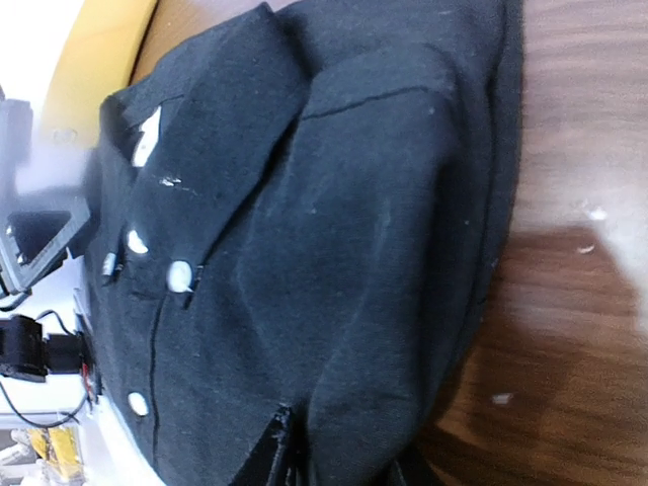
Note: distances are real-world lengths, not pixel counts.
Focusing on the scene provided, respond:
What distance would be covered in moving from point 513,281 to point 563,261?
13 mm

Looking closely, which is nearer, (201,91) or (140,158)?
(201,91)

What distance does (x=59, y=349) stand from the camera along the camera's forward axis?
0.365 m

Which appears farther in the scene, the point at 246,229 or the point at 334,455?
the point at 246,229

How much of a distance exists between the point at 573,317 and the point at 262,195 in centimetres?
9.8

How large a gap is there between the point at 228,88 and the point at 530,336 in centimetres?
11.8

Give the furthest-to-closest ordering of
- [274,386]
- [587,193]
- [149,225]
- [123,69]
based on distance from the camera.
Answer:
1. [123,69]
2. [149,225]
3. [274,386]
4. [587,193]

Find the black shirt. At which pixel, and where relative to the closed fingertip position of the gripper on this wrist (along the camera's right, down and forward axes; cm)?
(334, 263), offset (0.0, -4.9, -0.6)

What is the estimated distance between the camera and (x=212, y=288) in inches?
4.81

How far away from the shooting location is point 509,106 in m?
0.075

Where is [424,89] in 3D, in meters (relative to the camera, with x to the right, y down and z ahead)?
(0.021, -0.034, 0.070)

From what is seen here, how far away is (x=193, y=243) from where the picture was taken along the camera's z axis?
0.127 metres

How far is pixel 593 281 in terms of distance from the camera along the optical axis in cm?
6.2

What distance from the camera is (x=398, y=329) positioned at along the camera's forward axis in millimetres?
70

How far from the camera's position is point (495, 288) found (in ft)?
0.256

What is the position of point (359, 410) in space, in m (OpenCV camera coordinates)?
(0.007, 0.038, 0.070)

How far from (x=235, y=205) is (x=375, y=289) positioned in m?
0.064

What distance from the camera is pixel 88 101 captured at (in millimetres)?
360
